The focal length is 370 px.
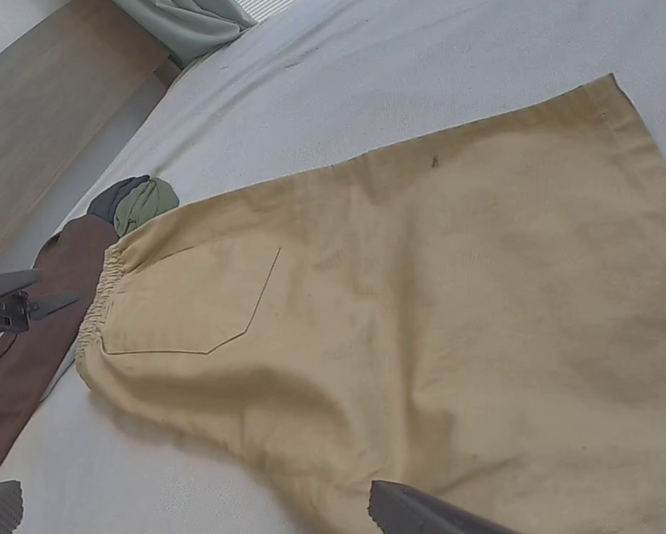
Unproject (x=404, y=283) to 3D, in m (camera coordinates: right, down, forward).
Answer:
(0.043, 0.009, 0.238)

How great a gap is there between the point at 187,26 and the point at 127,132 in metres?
0.419

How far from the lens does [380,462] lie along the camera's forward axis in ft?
0.558

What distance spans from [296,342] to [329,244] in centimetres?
8.8

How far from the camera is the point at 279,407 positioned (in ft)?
0.670

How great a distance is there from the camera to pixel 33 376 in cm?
35.7

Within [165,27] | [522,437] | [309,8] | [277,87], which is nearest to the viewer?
[522,437]

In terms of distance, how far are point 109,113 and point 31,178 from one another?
35.4 cm

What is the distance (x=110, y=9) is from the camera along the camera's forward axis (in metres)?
1.033

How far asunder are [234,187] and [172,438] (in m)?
0.294

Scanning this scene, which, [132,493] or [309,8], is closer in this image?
[132,493]

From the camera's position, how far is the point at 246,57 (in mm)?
838

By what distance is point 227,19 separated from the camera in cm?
112.1

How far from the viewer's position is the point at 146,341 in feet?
0.846

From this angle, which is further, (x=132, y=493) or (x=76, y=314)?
(x=76, y=314)

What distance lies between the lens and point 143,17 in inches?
40.50

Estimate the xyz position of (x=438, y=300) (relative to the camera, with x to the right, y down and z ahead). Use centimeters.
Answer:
(6.0, 1.8, 22.0)

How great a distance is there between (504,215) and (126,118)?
1217 mm

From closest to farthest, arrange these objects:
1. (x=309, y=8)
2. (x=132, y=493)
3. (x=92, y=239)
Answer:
(x=132, y=493) → (x=92, y=239) → (x=309, y=8)

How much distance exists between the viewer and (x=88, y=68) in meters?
0.957

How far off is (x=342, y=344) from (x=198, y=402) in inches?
3.99

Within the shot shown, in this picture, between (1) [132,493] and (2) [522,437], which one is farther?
(1) [132,493]

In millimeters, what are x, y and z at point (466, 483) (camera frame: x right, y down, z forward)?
(63, 89, 152)
